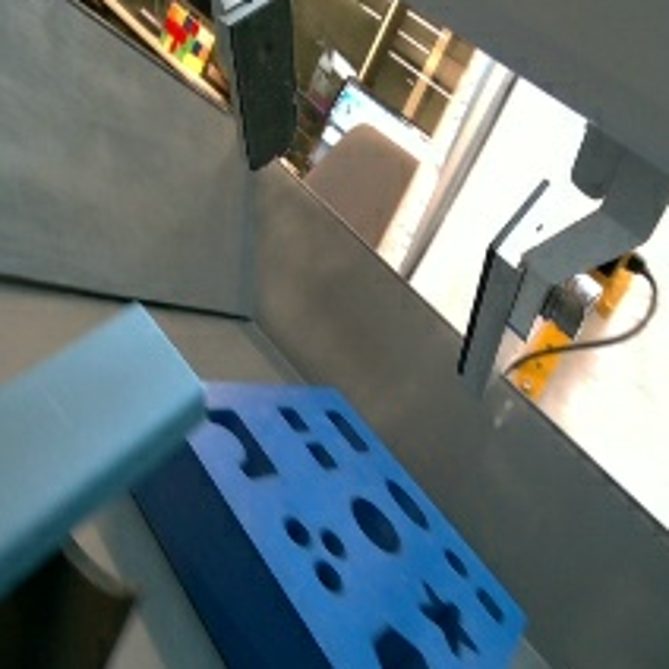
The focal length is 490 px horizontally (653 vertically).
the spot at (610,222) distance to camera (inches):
3.3
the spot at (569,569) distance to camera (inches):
19.1
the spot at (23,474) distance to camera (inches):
6.5
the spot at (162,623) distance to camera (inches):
9.9
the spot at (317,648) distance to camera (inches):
9.1
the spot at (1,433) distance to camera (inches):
6.7
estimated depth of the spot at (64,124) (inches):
16.9
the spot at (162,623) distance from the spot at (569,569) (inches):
15.9
